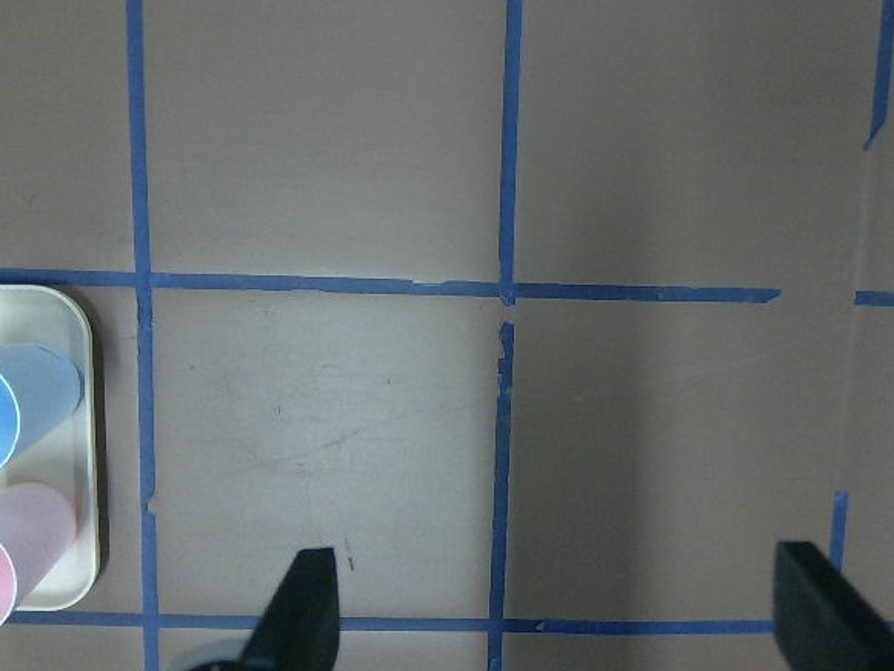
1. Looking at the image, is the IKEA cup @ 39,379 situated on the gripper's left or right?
Left.
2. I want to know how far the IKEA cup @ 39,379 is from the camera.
415 millimeters.
